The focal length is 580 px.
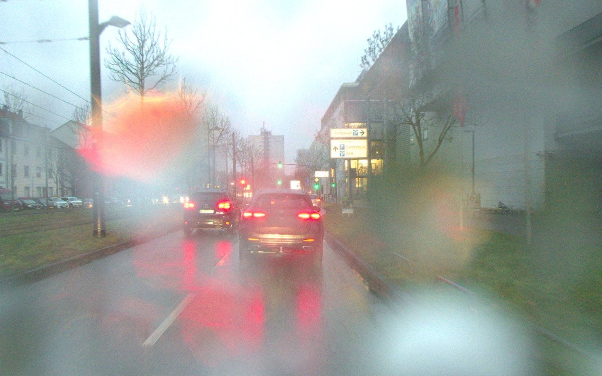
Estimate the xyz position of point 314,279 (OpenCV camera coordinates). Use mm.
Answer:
(264, 1779, 11690)

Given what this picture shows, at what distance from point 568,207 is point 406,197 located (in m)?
9.28

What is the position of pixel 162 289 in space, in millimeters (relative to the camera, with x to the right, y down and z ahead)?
(-2195, 1529, 9054)

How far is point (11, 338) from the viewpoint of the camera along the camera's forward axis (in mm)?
6096

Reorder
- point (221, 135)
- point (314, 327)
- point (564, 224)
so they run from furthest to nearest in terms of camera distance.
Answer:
point (221, 135) > point (564, 224) > point (314, 327)

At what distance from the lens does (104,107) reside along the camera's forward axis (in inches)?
670

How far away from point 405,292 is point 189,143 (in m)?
29.9

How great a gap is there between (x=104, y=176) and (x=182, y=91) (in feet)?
67.6

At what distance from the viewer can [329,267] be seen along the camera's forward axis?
463 inches

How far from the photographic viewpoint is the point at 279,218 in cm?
1179

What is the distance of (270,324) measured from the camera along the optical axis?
37.9ft

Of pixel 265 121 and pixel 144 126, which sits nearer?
pixel 144 126

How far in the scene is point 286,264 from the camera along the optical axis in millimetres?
11767

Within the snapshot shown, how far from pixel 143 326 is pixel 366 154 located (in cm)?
2556

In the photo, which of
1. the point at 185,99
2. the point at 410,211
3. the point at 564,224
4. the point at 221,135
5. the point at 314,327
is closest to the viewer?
the point at 314,327

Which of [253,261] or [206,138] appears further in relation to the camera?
[206,138]

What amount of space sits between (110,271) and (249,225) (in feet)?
9.30

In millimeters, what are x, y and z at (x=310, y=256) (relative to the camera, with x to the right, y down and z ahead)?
(191, 1333, 11765)

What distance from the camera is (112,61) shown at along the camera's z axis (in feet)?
77.0

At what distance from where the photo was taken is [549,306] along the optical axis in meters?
6.95

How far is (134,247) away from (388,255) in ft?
24.8

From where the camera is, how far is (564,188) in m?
32.2

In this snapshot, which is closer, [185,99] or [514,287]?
[514,287]
